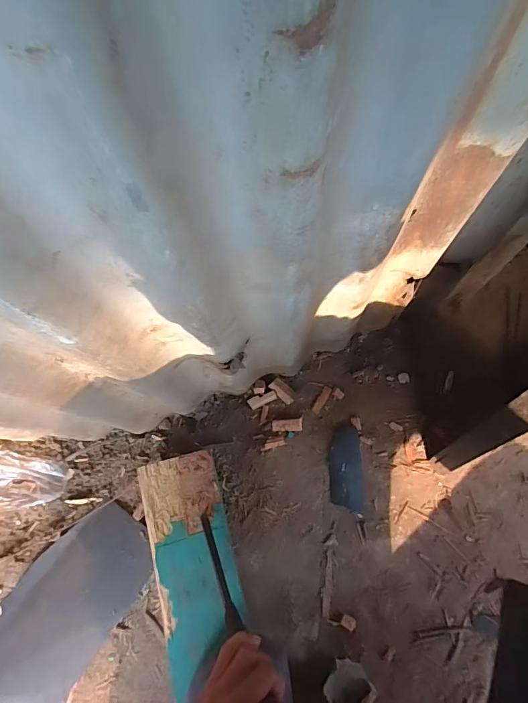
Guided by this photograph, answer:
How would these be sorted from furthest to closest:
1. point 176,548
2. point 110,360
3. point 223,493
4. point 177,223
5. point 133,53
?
point 223,493 > point 176,548 > point 110,360 > point 177,223 > point 133,53

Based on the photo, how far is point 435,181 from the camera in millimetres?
304

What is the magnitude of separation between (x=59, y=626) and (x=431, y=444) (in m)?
0.530

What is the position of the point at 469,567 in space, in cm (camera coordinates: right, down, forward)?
(26.8, 28.2, 53.9)

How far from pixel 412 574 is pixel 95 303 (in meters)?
0.521

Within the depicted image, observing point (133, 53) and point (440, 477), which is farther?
point (440, 477)

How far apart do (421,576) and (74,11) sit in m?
0.625

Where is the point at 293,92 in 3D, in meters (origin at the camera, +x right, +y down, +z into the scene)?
(0.011, -0.097, 0.155)

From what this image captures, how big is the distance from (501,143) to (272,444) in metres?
0.433

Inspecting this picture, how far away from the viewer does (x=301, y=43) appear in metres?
0.138

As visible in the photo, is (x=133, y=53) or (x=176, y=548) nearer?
(x=133, y=53)

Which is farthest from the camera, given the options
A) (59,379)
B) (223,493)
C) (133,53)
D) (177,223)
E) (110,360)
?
(223,493)

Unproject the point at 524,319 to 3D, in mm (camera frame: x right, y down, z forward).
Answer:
(415, -52, 659)

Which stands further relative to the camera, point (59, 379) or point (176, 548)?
point (176, 548)

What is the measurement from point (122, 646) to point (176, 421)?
0.279 m

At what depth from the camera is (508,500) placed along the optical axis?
567mm

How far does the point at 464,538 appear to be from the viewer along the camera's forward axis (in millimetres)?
550

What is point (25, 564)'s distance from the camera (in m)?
0.532

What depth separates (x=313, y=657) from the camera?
499mm

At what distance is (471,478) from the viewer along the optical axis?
0.574 meters

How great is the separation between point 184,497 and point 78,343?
1.030 ft

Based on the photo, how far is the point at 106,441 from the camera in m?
0.595

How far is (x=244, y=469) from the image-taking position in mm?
576
